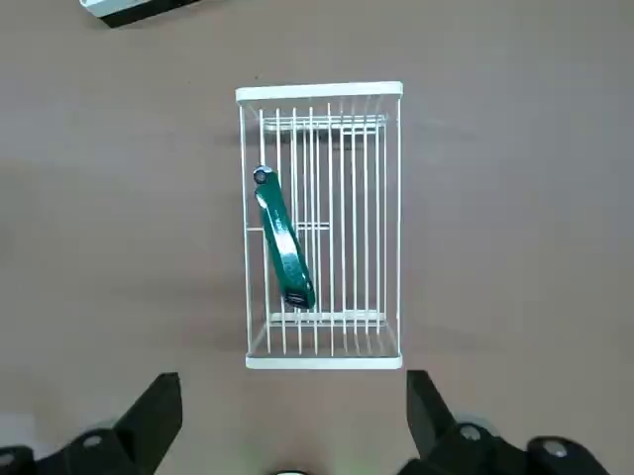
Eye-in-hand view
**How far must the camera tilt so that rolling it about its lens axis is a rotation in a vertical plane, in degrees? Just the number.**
84

